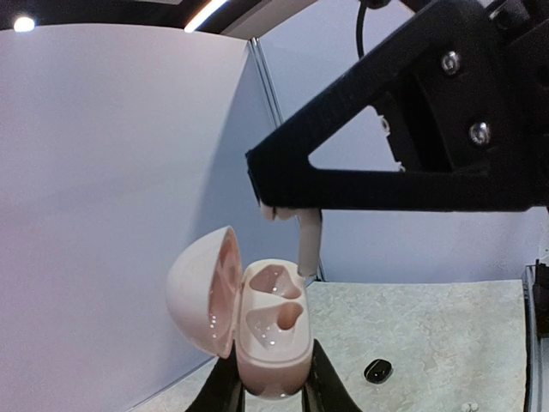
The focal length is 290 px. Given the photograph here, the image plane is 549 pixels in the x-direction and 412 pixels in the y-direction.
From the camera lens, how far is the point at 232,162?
0.873 meters

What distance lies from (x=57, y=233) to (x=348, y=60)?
89.7 cm

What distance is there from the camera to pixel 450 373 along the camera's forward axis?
1.302 feet

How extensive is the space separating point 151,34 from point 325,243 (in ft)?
2.967

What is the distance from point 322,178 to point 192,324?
1.85 inches

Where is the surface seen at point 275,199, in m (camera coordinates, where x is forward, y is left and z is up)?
(0.072, -0.001, 0.000)

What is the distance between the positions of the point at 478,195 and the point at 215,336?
0.241ft

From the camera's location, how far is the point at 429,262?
0.783 metres

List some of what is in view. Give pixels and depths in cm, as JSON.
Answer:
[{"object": "open charging case", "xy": [271, 348], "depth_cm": 6.7}]

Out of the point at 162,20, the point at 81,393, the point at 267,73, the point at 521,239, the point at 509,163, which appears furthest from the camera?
the point at 162,20

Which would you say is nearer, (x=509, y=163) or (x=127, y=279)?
(x=509, y=163)

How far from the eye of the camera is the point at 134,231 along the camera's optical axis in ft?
2.055

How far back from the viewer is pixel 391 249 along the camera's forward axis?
86.7 centimetres

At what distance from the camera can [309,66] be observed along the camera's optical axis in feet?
2.944

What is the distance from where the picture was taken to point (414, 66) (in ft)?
0.203

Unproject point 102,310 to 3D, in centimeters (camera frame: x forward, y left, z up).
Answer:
(53.9, 37.3, -23.9)

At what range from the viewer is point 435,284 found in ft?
2.379

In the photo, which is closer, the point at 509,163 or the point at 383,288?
the point at 509,163
